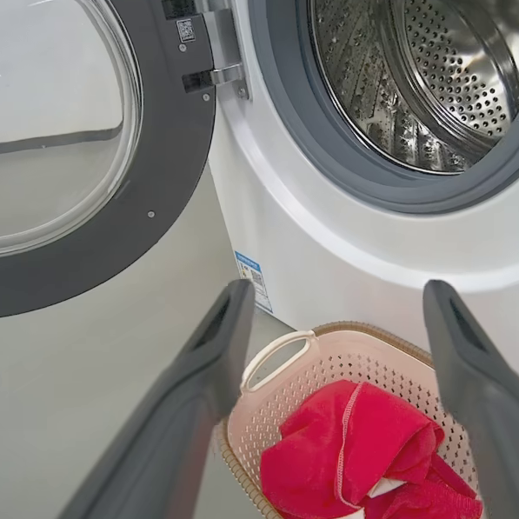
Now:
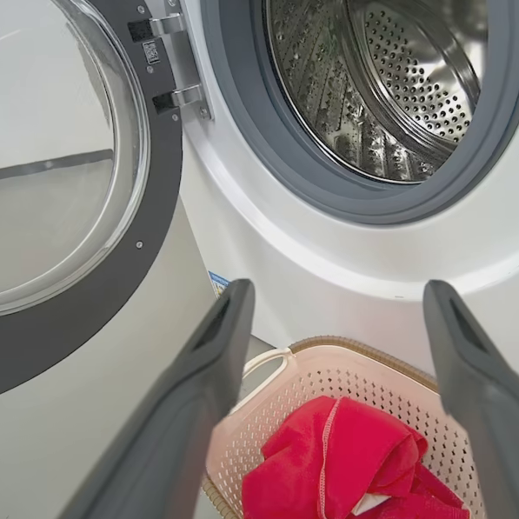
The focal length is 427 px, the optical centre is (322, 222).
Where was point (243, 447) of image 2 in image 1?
[263, 424]
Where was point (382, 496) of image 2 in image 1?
[398, 481]
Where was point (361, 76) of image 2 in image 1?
[397, 63]
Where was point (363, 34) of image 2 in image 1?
[402, 20]
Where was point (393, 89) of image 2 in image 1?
[429, 79]
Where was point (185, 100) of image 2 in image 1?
[224, 79]
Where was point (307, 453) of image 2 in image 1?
[326, 434]
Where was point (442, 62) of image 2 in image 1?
[481, 52]
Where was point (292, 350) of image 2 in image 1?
[315, 333]
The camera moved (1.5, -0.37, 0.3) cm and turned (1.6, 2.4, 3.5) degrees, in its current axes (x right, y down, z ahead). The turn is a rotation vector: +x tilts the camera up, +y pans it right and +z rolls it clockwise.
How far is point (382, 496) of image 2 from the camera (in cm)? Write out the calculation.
In image 1: (398, 481)
Lens distortion: small
Corrected for the turn = (398, 481) rotated by (-1.6, -2.4, -3.5) degrees = (397, 491)
Parallax in x = 397 - 382 = 15 px
Pixels from centre = 397 - 322 = 75 px
Depth = (focal length × move right - pixels from centre × move ahead) / parallax = (427 × 1.5 - 75 × 0.3) / 15 = (640.5 - 22.5) / 15 = 618 / 15 = 41.2 cm
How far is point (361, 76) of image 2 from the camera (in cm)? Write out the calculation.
In image 1: (397, 63)
Lens distortion: small
Corrected for the turn = (397, 63) rotated by (-1.6, -2.4, -3.5) degrees = (369, 74)
Parallax in x = 369 - 361 = 8 px, too small to triangulate
Depth by eye ≈ 70.9 cm
